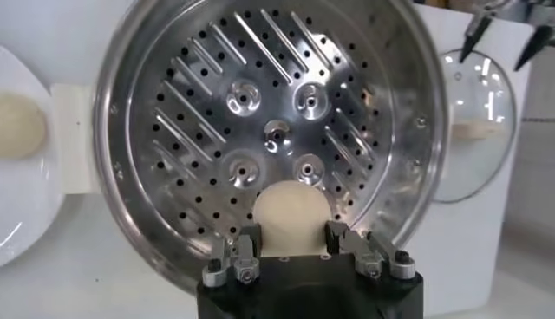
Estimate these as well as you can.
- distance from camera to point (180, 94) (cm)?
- Roughly 26.5 centimeters.
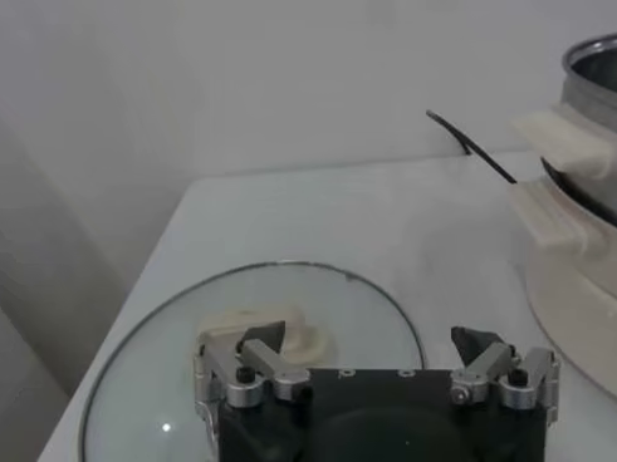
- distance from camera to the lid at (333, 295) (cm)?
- Roughly 43.1 centimeters.
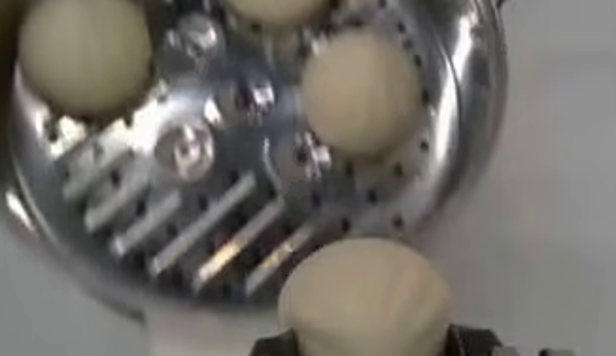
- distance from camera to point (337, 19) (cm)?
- Roughly 41.9 centimeters.
